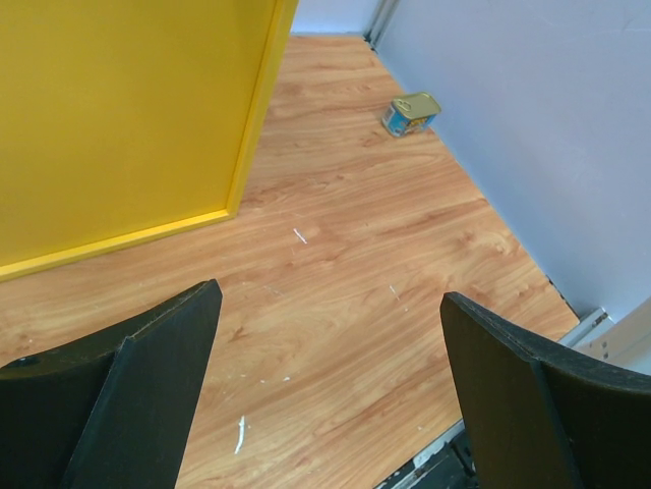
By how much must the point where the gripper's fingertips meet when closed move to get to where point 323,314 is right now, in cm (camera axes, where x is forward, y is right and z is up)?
(33.4, -0.9, -6.1)

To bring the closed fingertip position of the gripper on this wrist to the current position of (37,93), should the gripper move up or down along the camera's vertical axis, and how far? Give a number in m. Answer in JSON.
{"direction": "up", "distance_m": 0.118}

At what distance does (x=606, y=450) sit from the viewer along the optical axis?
61 millimetres

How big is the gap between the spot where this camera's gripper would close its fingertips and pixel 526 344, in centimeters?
7.3

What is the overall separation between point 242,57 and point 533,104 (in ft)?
1.820

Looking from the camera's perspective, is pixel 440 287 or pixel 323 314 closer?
pixel 323 314

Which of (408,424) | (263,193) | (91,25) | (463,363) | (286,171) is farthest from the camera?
(286,171)

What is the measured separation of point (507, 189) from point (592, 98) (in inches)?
8.06

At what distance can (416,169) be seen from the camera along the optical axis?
0.688 m

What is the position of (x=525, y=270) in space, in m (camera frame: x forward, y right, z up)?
(0.656, 0.321, -0.037)

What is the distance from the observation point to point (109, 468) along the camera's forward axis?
7.9 cm

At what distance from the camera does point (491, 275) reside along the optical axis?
62.1 cm

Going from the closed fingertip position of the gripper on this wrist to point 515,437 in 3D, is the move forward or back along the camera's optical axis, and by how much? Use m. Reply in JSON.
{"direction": "back", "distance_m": 0.060}

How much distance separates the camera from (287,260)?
1.650 ft

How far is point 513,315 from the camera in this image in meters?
0.593

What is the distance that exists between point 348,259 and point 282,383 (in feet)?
0.618

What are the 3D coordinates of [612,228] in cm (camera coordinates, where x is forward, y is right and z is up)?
(62.5, 44.7, 3.1)

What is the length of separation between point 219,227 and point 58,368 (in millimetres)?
436

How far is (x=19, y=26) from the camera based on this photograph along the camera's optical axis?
8.50 inches

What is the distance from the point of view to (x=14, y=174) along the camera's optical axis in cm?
29.3

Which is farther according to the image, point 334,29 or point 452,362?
point 334,29

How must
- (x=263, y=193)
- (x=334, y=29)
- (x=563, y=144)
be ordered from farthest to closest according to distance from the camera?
(x=334, y=29) → (x=563, y=144) → (x=263, y=193)

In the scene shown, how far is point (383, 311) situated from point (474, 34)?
54.7 cm

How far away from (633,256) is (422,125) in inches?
15.85

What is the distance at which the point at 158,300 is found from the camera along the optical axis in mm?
421

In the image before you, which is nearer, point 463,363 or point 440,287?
point 463,363

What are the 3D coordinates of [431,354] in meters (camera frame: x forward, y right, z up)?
(0.508, 0.128, -0.135)
